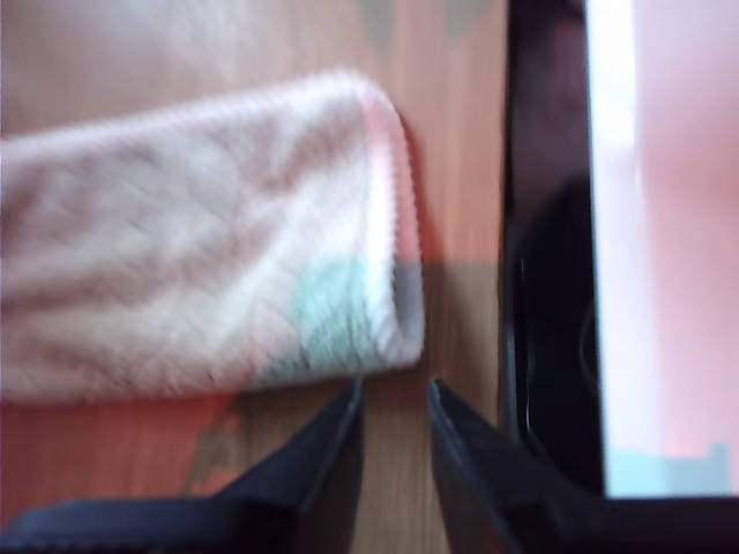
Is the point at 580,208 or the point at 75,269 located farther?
the point at 75,269

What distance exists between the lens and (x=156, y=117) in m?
0.248

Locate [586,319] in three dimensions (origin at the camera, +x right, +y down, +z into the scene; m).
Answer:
(0.077, 0.013, 0.193)

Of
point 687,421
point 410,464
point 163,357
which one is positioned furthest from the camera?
point 163,357

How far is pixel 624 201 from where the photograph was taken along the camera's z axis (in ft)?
0.621

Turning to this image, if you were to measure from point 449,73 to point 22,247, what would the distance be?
21.8 centimetres

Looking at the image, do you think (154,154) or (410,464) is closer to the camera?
(410,464)

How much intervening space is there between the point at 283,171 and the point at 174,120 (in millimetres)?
59

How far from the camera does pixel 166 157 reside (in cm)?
24.1

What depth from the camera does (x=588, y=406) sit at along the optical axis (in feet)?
0.612

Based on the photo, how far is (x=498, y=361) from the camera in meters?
0.193

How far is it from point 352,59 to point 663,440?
196 millimetres

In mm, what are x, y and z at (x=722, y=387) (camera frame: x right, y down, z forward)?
(110, 33, 167)

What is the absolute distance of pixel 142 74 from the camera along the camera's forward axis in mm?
271

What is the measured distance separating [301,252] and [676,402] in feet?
0.483

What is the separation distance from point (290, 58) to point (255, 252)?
0.312 feet

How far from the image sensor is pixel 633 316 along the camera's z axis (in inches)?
7.13

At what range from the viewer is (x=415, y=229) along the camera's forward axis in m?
0.208

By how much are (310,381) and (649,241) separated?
5.33 inches

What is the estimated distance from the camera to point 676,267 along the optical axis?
178 mm

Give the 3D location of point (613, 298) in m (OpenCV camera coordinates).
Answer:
(0.083, 0.005, 0.185)

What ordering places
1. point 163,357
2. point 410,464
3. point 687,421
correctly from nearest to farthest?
point 687,421
point 410,464
point 163,357

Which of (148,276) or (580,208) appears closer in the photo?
(580,208)
